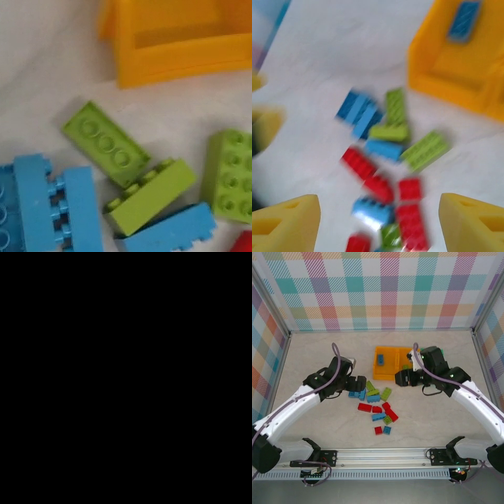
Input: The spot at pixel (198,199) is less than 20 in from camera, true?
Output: yes
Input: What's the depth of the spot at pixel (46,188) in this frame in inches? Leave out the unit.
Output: 9.5
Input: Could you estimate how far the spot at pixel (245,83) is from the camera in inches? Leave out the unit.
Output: 13.2
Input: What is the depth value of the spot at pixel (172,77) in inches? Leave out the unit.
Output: 11.3
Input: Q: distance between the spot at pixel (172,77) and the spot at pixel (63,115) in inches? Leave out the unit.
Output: 3.4
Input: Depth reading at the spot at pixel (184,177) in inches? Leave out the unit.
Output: 10.5
